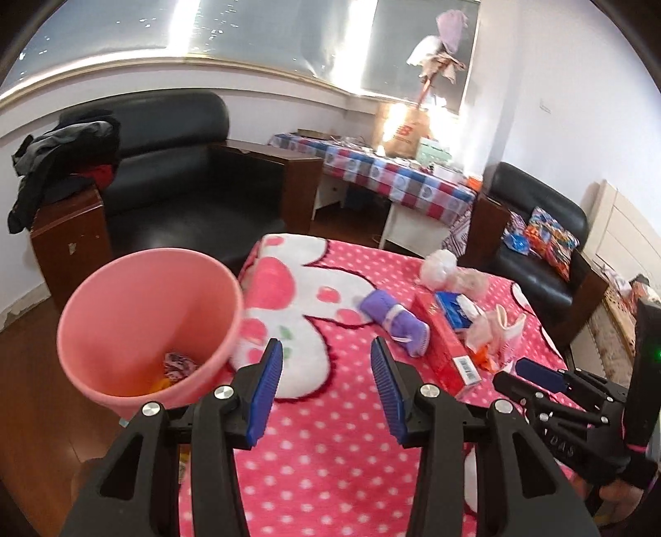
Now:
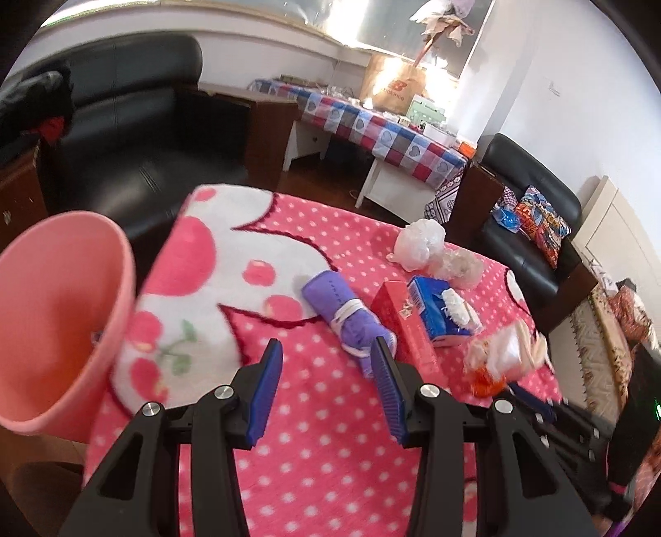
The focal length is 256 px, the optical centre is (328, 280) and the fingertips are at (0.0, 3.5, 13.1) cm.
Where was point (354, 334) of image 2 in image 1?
[400, 327]
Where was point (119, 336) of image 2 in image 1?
[240, 332]
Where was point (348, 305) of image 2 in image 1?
[394, 309]
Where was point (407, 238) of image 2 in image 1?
[428, 265]
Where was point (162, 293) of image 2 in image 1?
[262, 307]
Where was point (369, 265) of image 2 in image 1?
[403, 288]
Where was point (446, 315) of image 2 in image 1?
[461, 315]
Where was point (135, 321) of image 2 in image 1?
[247, 324]
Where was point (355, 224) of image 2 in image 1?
[389, 259]
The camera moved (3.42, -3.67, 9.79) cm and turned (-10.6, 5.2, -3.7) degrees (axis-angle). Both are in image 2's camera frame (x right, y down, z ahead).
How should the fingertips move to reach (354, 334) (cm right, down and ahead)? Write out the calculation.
In image 1: (400, 327)
Lens distortion: small
With the camera's turn undone = (400, 327) rotated by (10.6, -5.2, 3.7) degrees = (373, 282)
Disparity in y = 282 - 334 = -52 px
Pixels from centre = 282 - 280 = 2 px
Depth = (focal length * move down - pixels from centre * move ahead) / disparity = (256 * (-3.67) - 2 * 9.79) / (-52) = (-939.52 - 19.58) / (-52) = -959.1 / (-52) = 18.4 cm
Right of the camera = (x - centre x) * depth / focal length = (354 - 328) * 18.4 / 256 = 1.9 cm
Down from the camera = (y - centre y) * depth / focal length = (334 - 280) * 18.4 / 256 = 3.9 cm
Offset = (right, down, depth) - fingertips = (1.9, 3.9, 18.4) - (0.0, 3.5, 13.1) = (1.9, 0.4, 5.3) cm
Would closing now pinch that exact spot? no
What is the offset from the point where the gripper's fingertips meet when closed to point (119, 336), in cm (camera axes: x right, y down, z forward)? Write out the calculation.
In image 1: (240, 332)
Lens distortion: too large to triangulate
Depth by eye: about 12.5 cm
Right of the camera: about -14.0 cm
Down from the camera: about 3.8 cm
Offset = (right, down, depth) - fingertips = (-14.0, 3.8, 12.5) - (0.0, 3.5, 13.1) = (-14.0, 0.3, -0.6) cm
Would closing now pinch that exact spot? no
